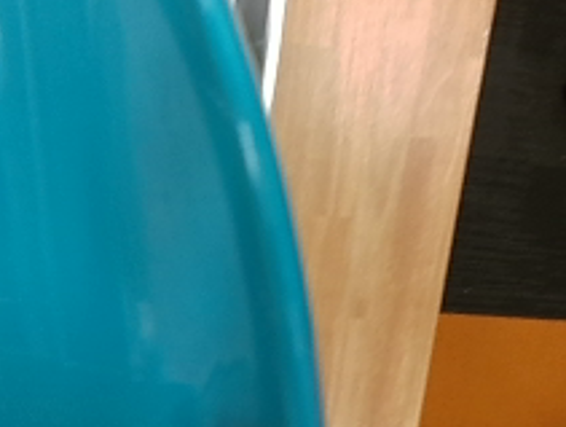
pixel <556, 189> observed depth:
1.43 m
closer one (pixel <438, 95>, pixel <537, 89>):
Pixel <438, 95>
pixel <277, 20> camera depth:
0.27 m
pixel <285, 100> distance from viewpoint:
0.41 m
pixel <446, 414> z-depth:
1.42 m
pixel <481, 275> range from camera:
1.40 m
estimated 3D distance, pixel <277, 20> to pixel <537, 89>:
1.18 m
